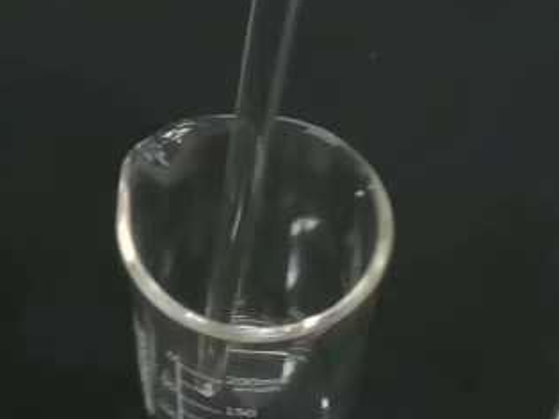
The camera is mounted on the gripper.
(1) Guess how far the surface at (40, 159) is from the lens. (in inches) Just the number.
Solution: 15.6
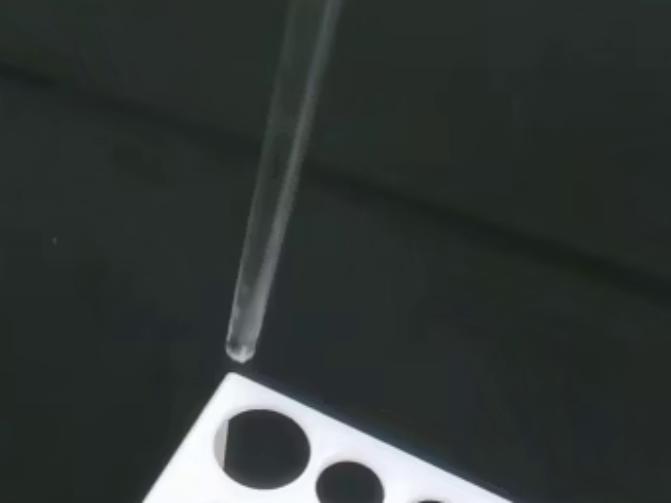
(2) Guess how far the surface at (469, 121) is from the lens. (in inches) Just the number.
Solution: 25.0
